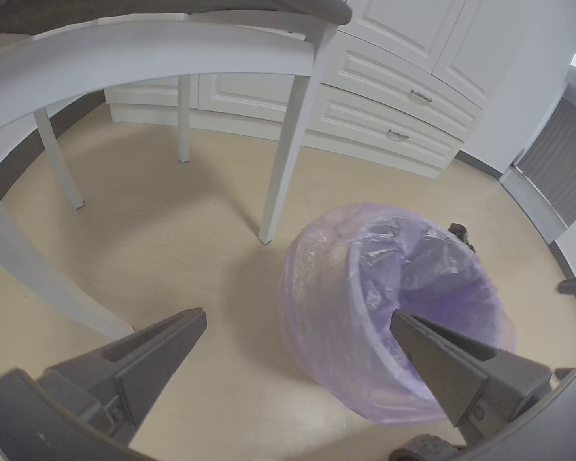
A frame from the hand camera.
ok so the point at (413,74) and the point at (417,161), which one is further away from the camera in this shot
the point at (417,161)
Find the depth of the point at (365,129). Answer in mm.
about 730 mm
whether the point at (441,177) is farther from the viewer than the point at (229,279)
yes
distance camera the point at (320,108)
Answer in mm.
about 661 mm
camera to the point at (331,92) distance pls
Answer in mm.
about 610 mm
